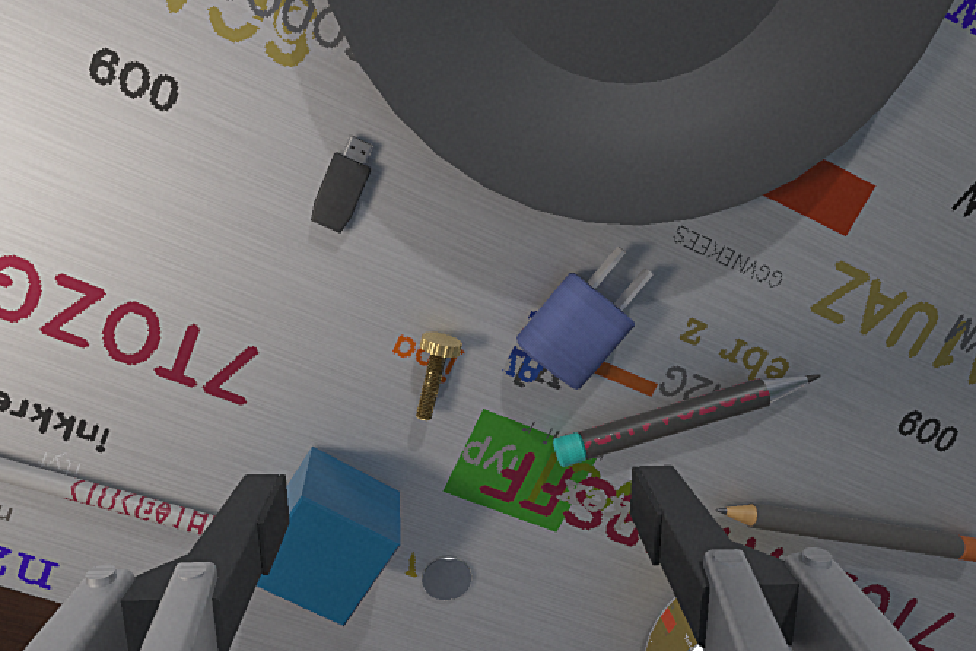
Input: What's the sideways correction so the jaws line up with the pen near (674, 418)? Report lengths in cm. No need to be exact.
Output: Right: 8cm.
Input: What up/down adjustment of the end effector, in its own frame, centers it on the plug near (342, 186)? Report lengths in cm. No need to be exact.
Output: Up: 6cm.
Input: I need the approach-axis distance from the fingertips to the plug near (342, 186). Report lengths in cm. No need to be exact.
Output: ~10cm.
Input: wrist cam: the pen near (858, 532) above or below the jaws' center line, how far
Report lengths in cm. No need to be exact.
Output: Down: 8cm.
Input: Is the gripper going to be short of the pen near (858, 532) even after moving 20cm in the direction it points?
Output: No.
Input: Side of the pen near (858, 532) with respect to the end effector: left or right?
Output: Right.
